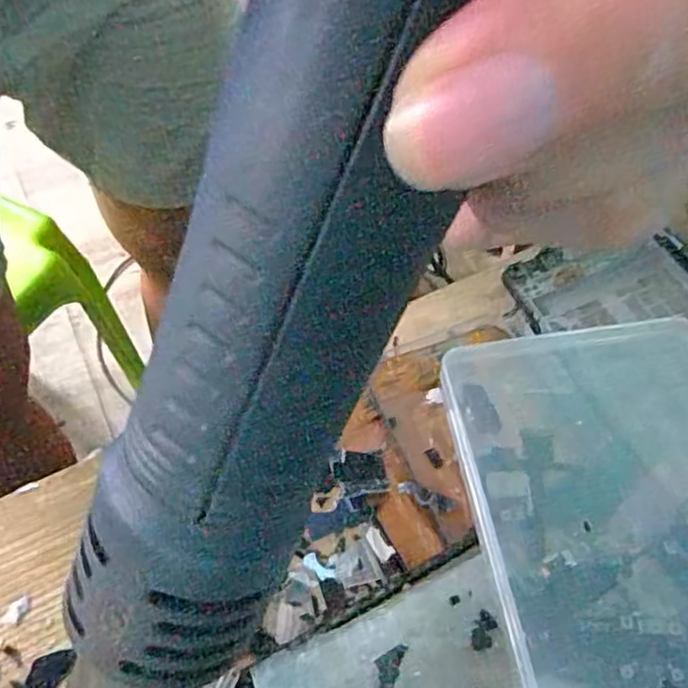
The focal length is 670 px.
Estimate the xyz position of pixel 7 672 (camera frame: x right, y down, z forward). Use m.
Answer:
(-0.117, 0.115, 0.232)

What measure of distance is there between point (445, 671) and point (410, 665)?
0.036ft

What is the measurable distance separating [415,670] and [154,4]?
480mm

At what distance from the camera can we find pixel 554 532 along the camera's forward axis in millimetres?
220

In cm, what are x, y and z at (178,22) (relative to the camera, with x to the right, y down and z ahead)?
(-11.9, -23.3, 51.5)

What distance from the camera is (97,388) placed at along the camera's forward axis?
1.226 metres

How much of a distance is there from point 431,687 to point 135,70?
0.493 metres

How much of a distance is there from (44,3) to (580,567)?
48.0cm

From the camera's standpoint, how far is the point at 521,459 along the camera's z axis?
237 millimetres

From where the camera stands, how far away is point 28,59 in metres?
0.489

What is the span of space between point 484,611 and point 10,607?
0.172 m

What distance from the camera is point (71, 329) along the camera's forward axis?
1.246 metres

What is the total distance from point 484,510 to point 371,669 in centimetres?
6.5

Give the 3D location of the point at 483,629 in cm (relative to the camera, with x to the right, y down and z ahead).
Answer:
(4.4, 9.1, 20.4)

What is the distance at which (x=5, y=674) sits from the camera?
0.231 meters

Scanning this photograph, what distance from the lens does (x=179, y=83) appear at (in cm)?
55.8

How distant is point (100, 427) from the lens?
47.45 inches

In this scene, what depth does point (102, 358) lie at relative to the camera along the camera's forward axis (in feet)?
4.087
